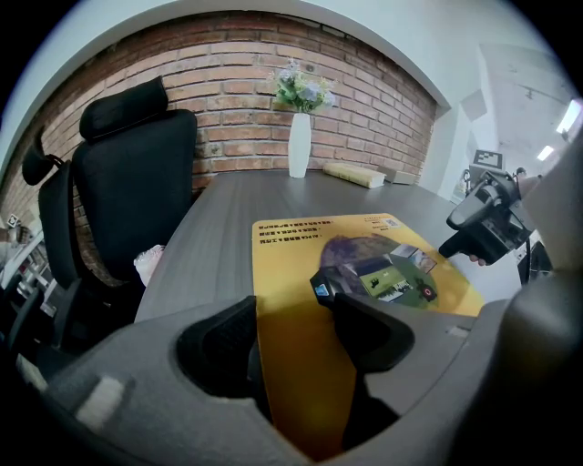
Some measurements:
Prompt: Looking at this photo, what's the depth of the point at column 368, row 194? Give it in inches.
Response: About 15.0 inches.

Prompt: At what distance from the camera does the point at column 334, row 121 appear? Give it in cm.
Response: About 50.1 centimetres.

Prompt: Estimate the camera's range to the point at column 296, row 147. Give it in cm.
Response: About 40.5 centimetres.

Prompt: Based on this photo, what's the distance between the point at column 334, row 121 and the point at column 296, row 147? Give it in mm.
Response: About 291 millimetres.

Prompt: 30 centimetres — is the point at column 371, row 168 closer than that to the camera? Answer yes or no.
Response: No.

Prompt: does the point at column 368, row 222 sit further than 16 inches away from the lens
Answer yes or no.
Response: No.

